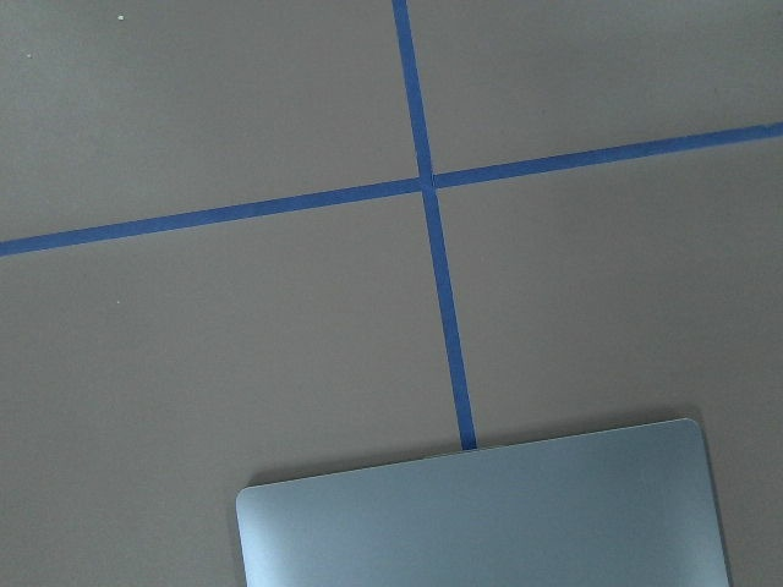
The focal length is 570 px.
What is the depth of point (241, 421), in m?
0.384
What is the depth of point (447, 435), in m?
0.380
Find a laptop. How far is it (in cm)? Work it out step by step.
Pixel: (609, 508)
Opposite edges: (236, 503), (715, 503)
Apparent span = 715 − 236 = 479 px
Real span ≈ 31.2 cm
Depth = focal length × real span / apparent span = 570 × 31.2 / 479 = 37.1 cm
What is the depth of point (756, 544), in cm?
37.1
